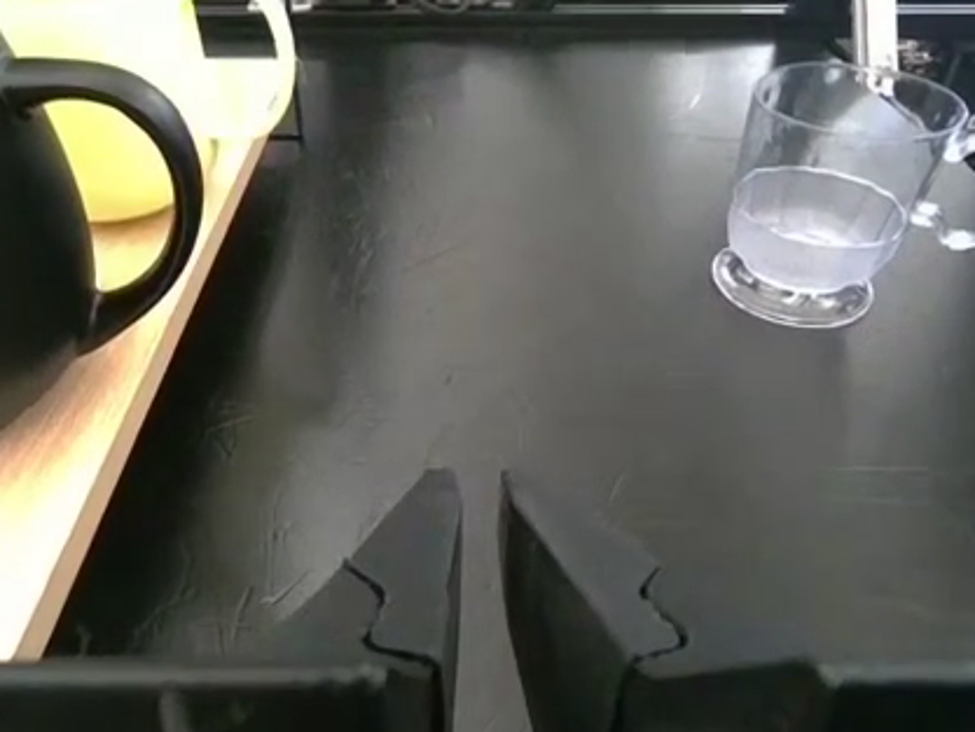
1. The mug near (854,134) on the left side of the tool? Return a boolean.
false
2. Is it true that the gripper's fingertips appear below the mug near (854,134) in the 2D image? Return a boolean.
true
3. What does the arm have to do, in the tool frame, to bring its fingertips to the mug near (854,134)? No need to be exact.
150 millimetres right, 46 millimetres up and 190 millimetres forward
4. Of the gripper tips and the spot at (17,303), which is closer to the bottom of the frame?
the gripper tips
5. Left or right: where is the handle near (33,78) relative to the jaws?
left
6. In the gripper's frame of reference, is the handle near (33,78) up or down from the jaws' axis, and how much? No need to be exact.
62 millimetres up
